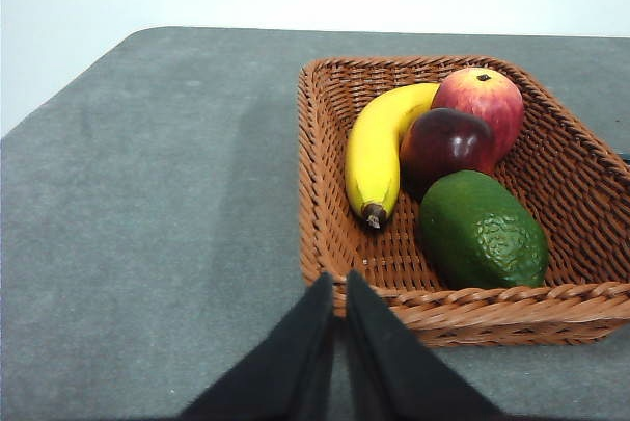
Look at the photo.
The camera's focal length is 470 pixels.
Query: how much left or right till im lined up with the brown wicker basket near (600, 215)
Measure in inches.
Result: right by 5.9 inches
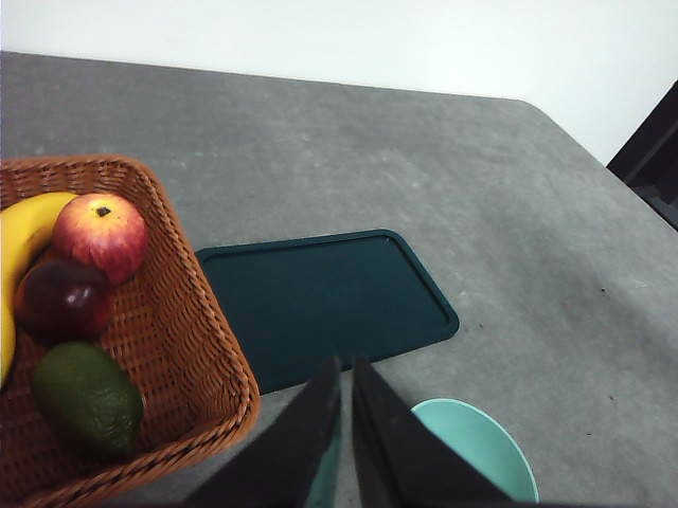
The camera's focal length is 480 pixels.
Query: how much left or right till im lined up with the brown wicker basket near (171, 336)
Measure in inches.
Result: left by 5.6 inches
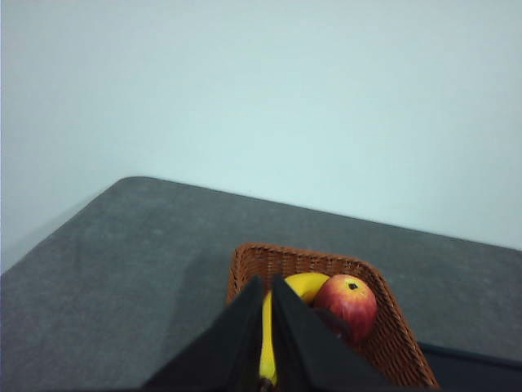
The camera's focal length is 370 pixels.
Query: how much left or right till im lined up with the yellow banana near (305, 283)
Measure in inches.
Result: right by 1.8 inches
